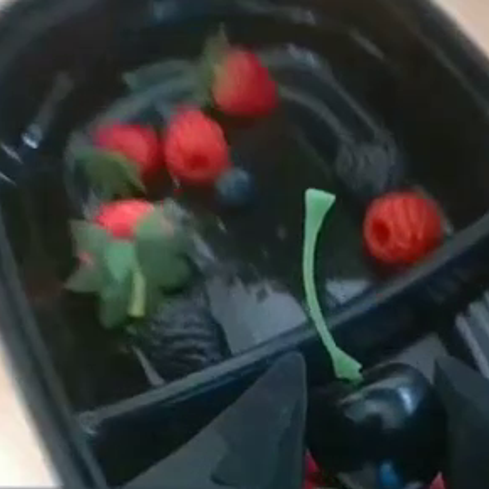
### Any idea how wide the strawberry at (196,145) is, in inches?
About 0.9 in.

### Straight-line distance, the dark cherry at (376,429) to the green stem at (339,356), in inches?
About 2.2 in.

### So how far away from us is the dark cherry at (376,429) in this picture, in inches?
About 3.8 in.

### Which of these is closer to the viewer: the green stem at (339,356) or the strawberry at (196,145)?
The green stem.

